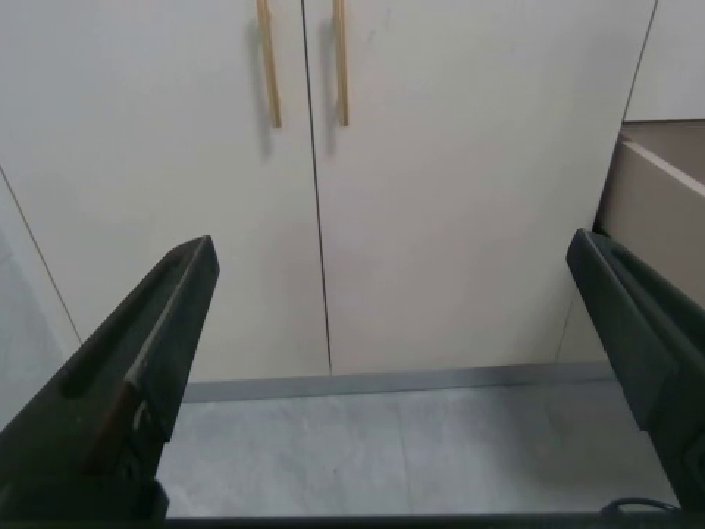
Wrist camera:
Measure the straight-line distance from the surface at (372, 321) to the surface at (464, 97).
38.4 cm.

checking depth order, the surface at (464, 97) or the surface at (372, 321) nearer the camera?
The surface at (464, 97).

I'd like the distance from the camera to the surface at (315, 108).
58.7 cm.

I want to know how far the surface at (488, 229) is from the camera.
71.3 cm.

depth from camera for the surface at (680, 231)
56.9 cm.

the surface at (451, 27) further than 100 cm from cam
Write 1 for yes and 0 for no.
0

Compute the depth of the surface at (206, 369) in camera coordinates.
84.1 cm.

